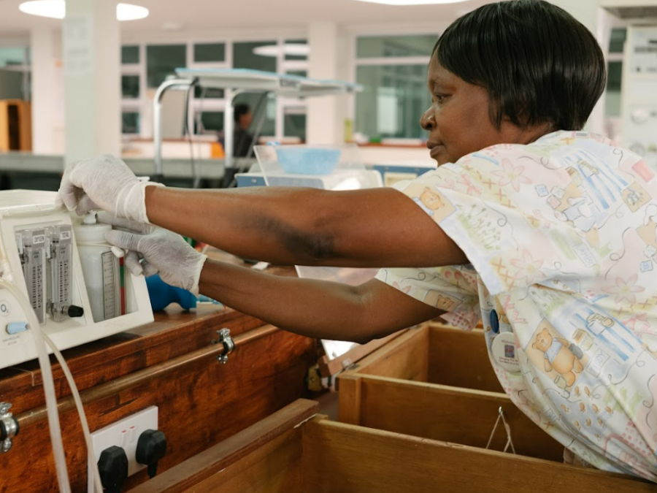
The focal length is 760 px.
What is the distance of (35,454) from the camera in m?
0.91

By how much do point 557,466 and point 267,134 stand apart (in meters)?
10.3

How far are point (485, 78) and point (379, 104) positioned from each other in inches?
387

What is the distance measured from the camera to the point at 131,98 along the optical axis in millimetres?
11815

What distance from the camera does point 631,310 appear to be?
0.95 meters

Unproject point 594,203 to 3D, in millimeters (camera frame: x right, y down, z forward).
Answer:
(314, -51, 901)

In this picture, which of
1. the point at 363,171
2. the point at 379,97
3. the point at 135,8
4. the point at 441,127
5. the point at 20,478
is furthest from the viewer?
the point at 379,97

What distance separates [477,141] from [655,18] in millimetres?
3430

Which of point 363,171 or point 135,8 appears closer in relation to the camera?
point 363,171

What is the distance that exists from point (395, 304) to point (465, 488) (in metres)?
0.29

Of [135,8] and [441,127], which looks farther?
[135,8]

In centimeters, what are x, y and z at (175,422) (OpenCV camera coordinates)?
(-24, 27, 117)

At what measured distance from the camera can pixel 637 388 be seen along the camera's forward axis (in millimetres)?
952

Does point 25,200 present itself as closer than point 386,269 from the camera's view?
Yes

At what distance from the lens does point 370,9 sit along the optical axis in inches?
340

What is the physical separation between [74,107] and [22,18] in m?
6.00

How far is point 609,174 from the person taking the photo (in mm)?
930

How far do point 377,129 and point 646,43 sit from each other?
6.71m

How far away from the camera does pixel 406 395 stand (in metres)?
1.39

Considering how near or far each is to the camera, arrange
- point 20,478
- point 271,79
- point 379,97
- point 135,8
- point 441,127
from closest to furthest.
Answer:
point 20,478 < point 441,127 < point 271,79 < point 135,8 < point 379,97

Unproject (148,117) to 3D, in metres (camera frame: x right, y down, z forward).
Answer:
(-2.71, -1.95, 11.38)

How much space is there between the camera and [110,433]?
102 cm

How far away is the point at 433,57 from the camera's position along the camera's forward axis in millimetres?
1093
